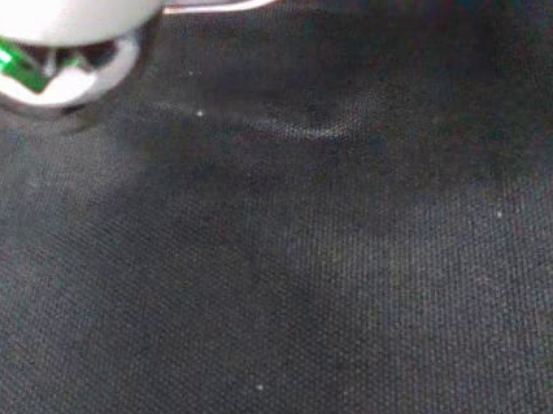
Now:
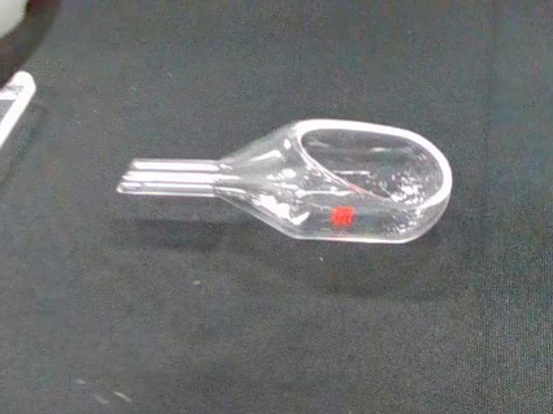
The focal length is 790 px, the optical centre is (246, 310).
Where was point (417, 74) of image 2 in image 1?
out of view
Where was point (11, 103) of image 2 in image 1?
out of view
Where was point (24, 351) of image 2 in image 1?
out of view
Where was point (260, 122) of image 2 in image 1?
out of view
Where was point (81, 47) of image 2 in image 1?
out of view
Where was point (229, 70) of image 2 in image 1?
out of view
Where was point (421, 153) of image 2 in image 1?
out of view
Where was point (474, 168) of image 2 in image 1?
out of view
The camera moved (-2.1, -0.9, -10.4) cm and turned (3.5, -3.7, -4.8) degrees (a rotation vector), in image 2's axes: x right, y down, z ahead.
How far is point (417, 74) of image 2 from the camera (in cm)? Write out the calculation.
Same point in image 1: out of view, so can't triangulate
Depth by eye ≈ 30.3 cm
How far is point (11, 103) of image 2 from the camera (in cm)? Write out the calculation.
Same point in image 1: out of view, so can't triangulate
Depth by eye ≈ 33.5 cm
